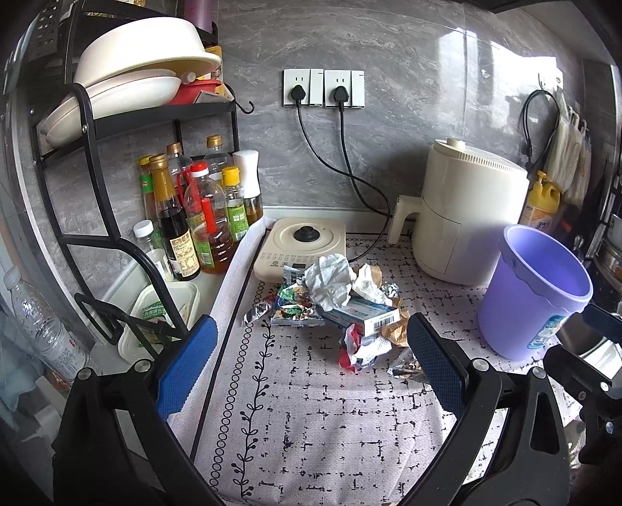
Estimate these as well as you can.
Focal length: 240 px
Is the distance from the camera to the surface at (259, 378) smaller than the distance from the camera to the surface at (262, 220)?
Yes
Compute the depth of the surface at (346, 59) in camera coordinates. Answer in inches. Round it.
15 inches
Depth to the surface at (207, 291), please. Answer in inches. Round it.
17 inches
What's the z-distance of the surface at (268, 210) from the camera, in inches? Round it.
24 inches
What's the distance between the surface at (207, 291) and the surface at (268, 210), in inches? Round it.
11 inches
